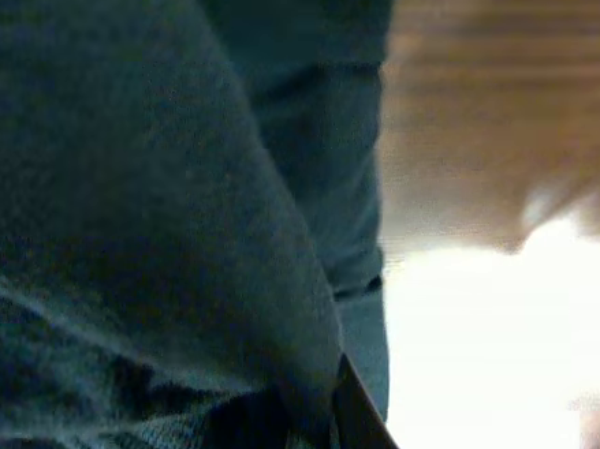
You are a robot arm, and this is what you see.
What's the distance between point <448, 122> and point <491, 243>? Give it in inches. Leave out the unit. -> 2.5
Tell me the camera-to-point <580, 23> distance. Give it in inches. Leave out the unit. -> 6.4
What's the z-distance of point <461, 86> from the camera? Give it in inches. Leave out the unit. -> 6.6
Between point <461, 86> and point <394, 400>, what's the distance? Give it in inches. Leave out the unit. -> 6.4
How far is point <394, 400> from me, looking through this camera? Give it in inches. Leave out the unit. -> 9.3
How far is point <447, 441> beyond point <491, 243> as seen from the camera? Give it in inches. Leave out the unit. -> 2.2
